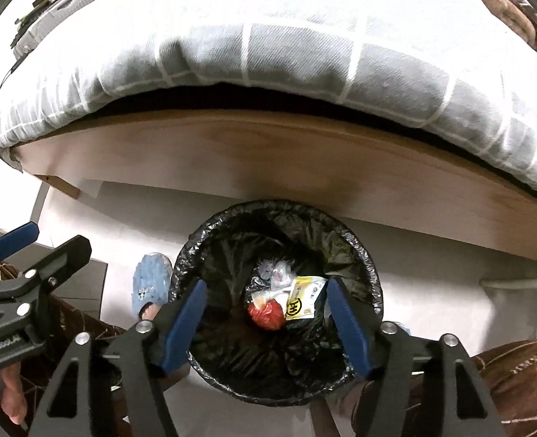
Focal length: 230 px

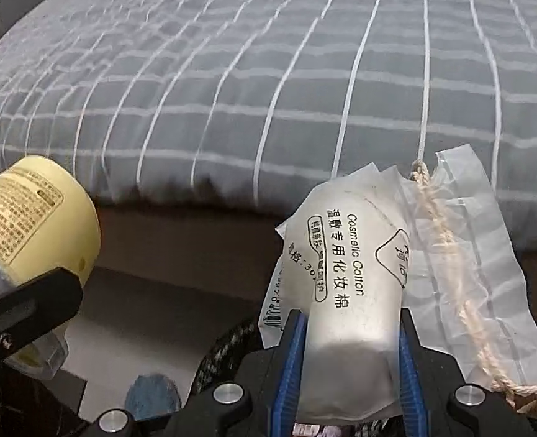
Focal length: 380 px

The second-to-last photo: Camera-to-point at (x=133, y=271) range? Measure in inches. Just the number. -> 22.1
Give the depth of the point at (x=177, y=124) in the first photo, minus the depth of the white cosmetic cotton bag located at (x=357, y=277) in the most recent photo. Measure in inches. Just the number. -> 2.7
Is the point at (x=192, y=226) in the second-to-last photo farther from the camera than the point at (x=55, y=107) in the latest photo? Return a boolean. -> true
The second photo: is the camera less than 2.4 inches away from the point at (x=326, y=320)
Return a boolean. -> false
